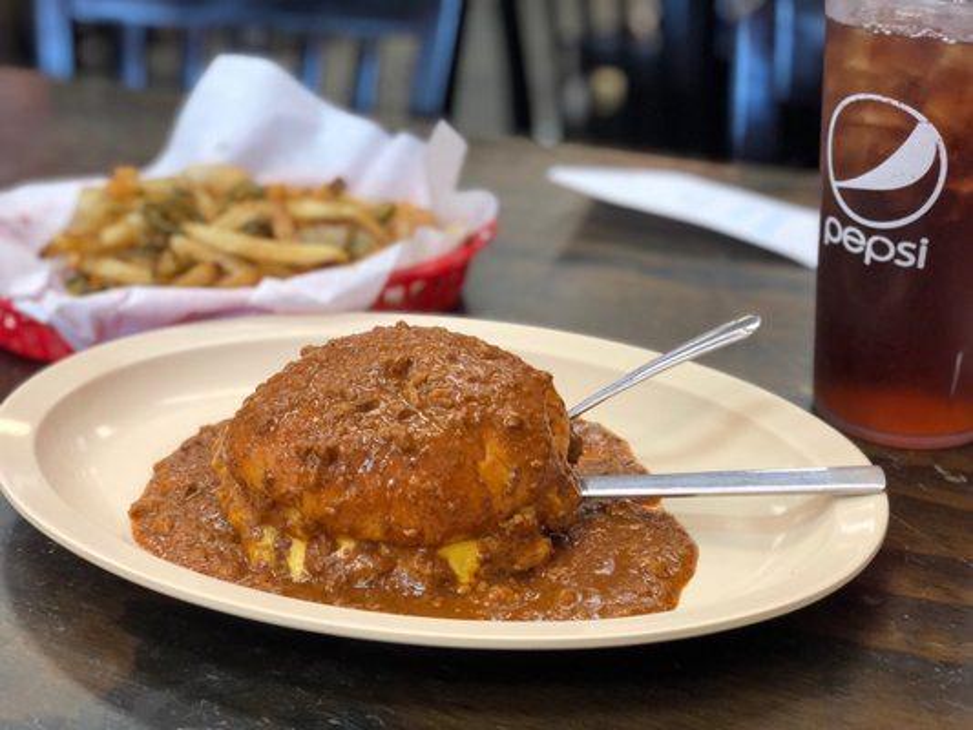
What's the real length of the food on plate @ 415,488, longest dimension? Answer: 18.4cm.
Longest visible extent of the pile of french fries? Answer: 17.6cm.
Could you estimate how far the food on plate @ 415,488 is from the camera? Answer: 74.1cm.
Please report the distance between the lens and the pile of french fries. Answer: 98.1cm.
